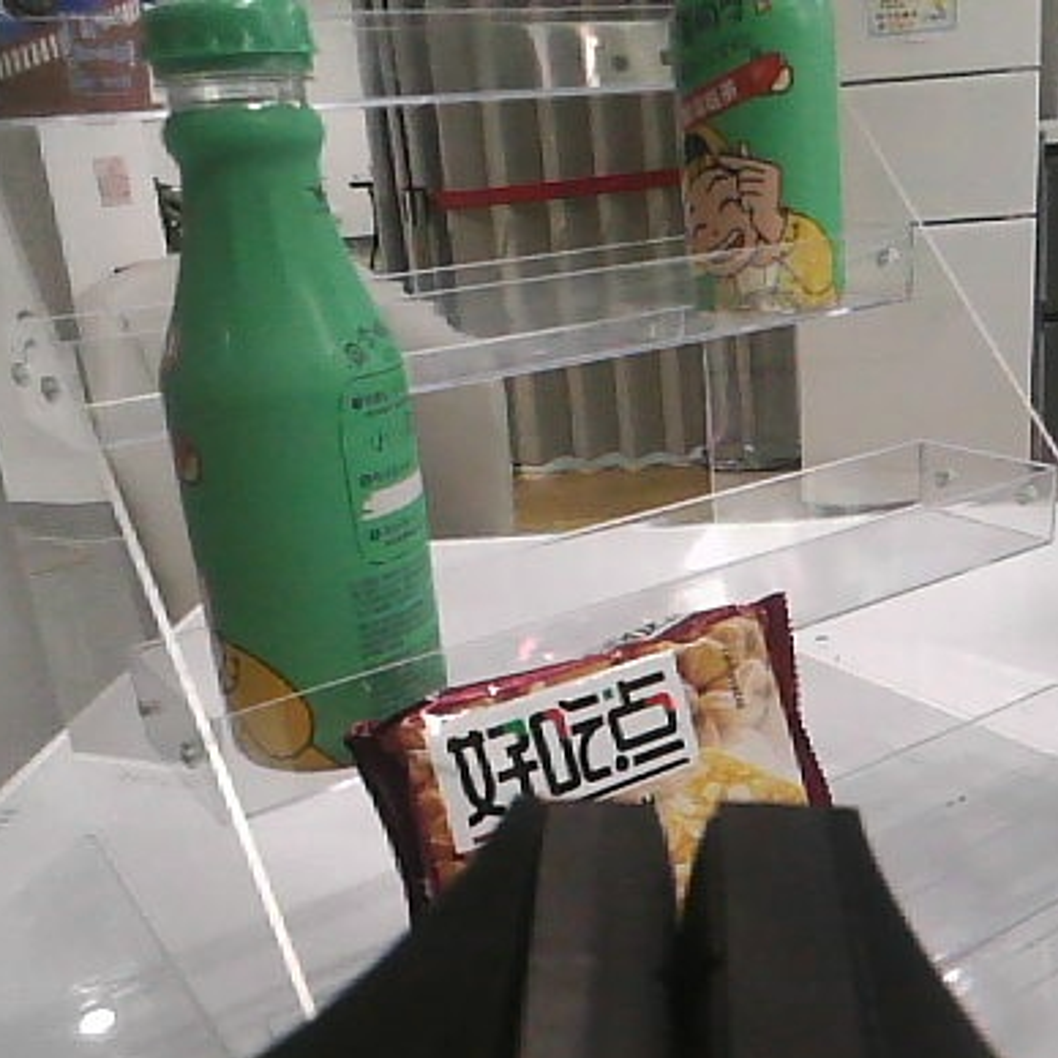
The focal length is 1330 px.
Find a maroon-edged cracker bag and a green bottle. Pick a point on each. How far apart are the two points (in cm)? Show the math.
Maroon-edged cracker bag: pixel (590, 740), depth ≈ 37.4 cm
Green bottle: pixel (287, 434), depth ≈ 35.4 cm
Offset in the image plane ≈ 11.4 cm
Depth offset = 37.4 − 35.4 = 2.0 cm
Total distance = √(offset in the image plane² + depth offset²) = √(11.4² + 2.0²) = 11.6 cm
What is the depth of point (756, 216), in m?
0.526
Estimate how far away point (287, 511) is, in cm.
36.1
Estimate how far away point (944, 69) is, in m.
3.120
